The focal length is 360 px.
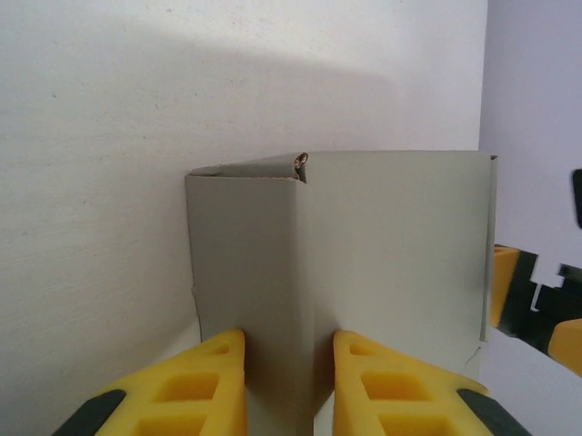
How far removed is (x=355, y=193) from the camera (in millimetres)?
87

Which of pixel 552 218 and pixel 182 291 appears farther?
pixel 552 218

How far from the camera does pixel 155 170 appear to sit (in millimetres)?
92

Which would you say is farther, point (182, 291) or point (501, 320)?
point (501, 320)

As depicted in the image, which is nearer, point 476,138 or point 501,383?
point 476,138

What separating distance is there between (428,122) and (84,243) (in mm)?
294

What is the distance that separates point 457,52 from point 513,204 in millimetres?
301

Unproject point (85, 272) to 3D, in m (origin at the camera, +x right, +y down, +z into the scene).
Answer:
(-0.045, 0.012, 0.079)

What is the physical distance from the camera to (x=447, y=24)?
33.9 cm

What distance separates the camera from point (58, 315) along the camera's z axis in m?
0.07

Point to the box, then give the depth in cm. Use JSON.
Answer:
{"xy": [400, 262], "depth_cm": 10.7}

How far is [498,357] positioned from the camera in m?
0.60

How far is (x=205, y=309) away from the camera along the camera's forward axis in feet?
0.33

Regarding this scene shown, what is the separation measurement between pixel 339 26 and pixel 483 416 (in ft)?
0.54

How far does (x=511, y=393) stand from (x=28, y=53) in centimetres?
75.3

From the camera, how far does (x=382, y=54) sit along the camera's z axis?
210 millimetres

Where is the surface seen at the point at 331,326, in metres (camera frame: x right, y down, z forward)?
(0.010, 0.026, 0.085)

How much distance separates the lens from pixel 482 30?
51.6 cm
